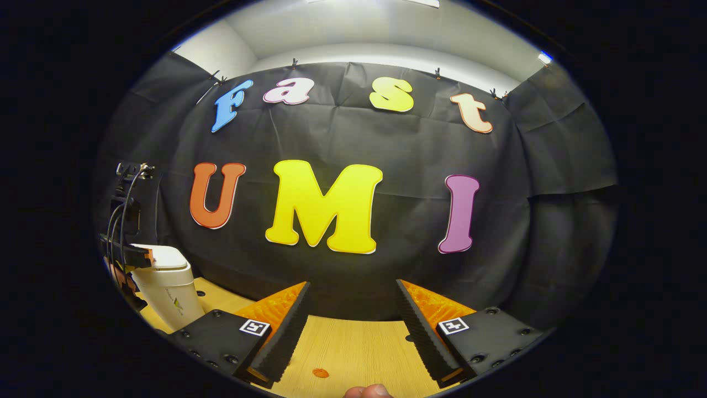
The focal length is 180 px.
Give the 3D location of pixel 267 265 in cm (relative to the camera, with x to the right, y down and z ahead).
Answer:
(-28.6, 22.8, 50.6)

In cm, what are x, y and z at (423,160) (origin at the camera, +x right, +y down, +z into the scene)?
(24.2, -17.4, 56.0)

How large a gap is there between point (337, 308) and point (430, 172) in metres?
0.626

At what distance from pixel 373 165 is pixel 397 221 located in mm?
214

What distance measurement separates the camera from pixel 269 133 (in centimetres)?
56.3

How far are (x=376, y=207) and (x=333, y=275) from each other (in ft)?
0.892

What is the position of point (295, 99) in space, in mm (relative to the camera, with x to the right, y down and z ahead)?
(-244, -499, 592)

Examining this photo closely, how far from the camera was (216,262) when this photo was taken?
19.62 inches

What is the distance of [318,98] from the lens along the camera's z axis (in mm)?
607

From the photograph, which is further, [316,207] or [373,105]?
[373,105]

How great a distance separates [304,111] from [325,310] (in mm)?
858

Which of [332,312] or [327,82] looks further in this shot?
[327,82]

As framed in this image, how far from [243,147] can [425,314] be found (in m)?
0.728

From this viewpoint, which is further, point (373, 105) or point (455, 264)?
point (373, 105)

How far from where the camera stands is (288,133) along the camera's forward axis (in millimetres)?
569

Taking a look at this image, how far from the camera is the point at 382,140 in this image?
22.75 inches

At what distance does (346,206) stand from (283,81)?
766 millimetres

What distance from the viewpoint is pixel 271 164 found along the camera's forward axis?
1.791 feet

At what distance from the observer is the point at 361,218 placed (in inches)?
20.27

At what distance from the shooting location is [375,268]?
0.503 metres

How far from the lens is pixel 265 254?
50.7 centimetres
